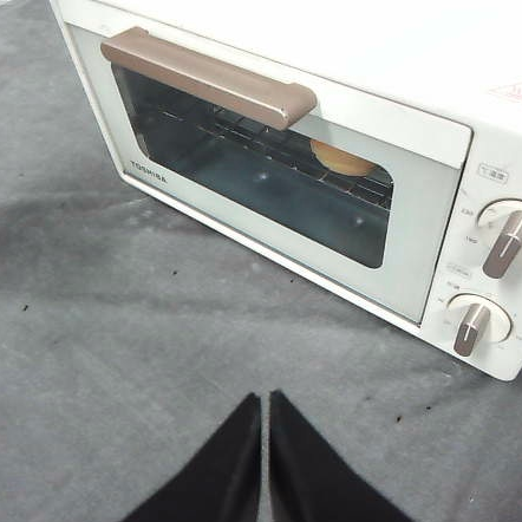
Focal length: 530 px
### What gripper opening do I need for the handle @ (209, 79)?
2.5cm

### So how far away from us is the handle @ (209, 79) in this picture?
28.5cm

